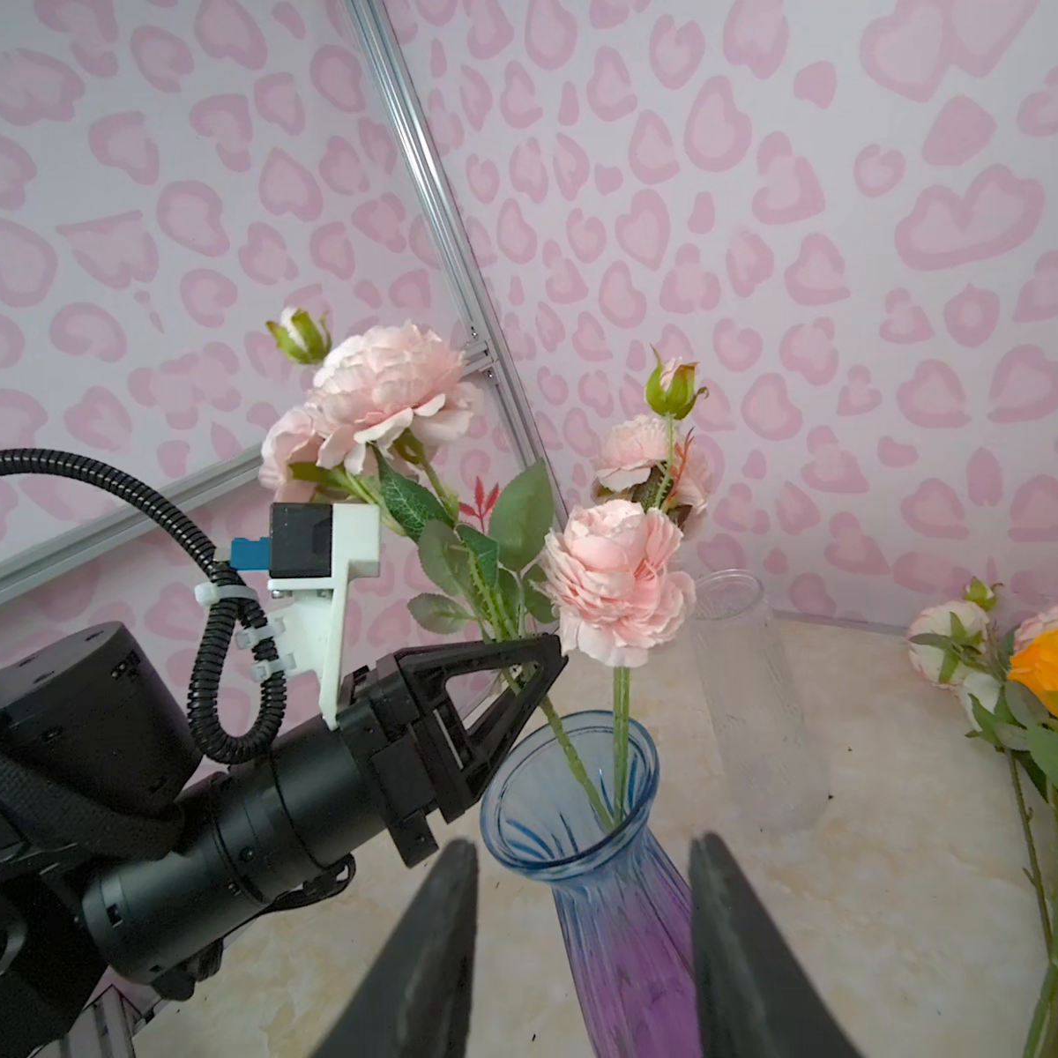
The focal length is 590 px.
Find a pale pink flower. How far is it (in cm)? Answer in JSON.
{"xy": [622, 600], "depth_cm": 25.7}
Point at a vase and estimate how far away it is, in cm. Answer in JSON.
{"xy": [610, 875], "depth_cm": 28.3}
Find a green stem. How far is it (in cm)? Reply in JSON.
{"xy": [622, 743], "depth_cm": 33.0}
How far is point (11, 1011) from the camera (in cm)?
20.6
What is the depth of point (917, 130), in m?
0.472
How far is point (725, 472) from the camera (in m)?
0.737
